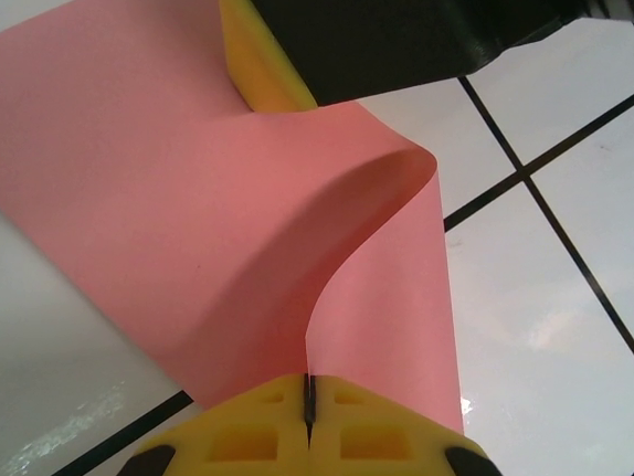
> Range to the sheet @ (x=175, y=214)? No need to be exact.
5 inches
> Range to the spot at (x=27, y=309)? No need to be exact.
4 inches
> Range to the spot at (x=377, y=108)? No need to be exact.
6 inches
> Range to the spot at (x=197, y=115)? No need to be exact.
5 inches
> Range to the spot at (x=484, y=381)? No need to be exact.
5 inches
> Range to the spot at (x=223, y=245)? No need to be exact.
5 inches
